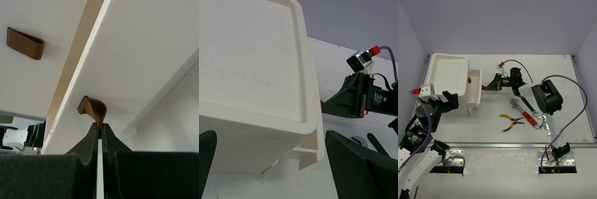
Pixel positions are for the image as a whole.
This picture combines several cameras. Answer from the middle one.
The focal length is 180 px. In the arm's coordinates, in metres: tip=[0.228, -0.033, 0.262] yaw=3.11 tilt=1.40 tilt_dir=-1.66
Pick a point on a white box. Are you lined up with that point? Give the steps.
White box: pixel (229, 69)
Going straight down, the gripper lands at: (237, 183)
Gap right in the image ≈ -0.042 m
Gap up in the image ≈ 0.096 m
Image right, in the arm's axes = (cos(yaw), sin(yaw)) = (cos(3.11), sin(3.11)) = (-1.000, 0.032)
Image up, in the arm's axes = (-sin(yaw), cos(yaw)) = (-0.032, -1.000)
Move = gap right * image right + gap up * image up = -0.042 * (-1.000, 0.032) + 0.096 * (-0.032, -1.000) = (0.039, -0.097) m
Target = tip + move = (0.228, -0.033) + (0.039, -0.097) = (0.267, -0.130) m
Distance to move = sqrt(0.039^2 + (-0.097)^2) = 0.105 m
Lined up (within 0.02 m)? 0.105 >= 0.02, so no
